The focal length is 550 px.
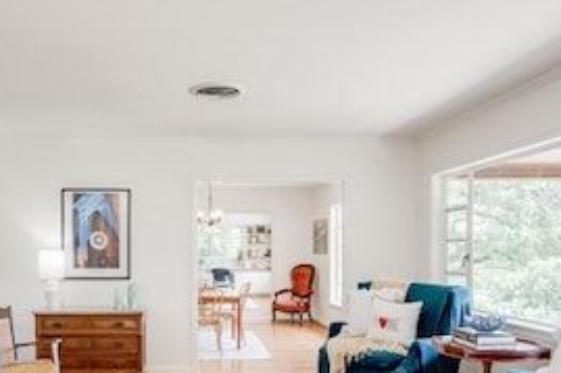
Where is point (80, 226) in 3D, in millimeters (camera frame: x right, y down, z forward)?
(-2028, 402, 5244)

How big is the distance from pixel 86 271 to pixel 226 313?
13.4 feet

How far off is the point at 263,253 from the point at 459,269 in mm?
6469

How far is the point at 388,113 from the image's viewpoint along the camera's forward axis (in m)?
4.89

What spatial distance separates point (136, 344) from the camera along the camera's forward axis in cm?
480

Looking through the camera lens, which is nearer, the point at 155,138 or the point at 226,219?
the point at 155,138

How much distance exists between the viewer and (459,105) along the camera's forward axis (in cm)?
478

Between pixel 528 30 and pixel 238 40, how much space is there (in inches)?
58.1

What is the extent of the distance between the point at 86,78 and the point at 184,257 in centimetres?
235

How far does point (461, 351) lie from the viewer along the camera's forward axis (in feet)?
11.7

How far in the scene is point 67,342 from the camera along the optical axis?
185 inches

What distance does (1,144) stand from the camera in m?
5.18

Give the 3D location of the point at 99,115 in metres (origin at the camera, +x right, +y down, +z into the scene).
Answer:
(-1.55, -0.59, 4.52)

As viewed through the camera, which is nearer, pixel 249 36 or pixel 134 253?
pixel 249 36

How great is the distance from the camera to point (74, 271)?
5.20 meters

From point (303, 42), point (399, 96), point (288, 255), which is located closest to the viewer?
point (303, 42)

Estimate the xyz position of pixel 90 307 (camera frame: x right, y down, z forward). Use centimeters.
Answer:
(-191, 121, 514)

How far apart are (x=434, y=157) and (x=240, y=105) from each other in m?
2.11

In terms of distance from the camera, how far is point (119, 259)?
527cm

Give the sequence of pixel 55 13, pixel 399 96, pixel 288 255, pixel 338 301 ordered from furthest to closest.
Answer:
pixel 288 255 → pixel 338 301 → pixel 399 96 → pixel 55 13

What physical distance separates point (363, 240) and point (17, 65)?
371cm

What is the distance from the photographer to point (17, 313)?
5.02 metres

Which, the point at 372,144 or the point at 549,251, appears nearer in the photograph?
the point at 549,251
